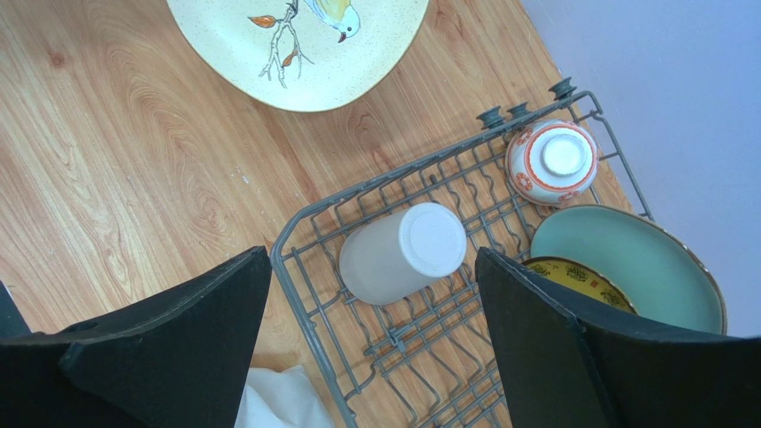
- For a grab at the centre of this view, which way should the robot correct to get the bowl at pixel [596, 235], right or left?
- right
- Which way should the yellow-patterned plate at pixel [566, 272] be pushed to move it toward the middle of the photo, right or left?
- left
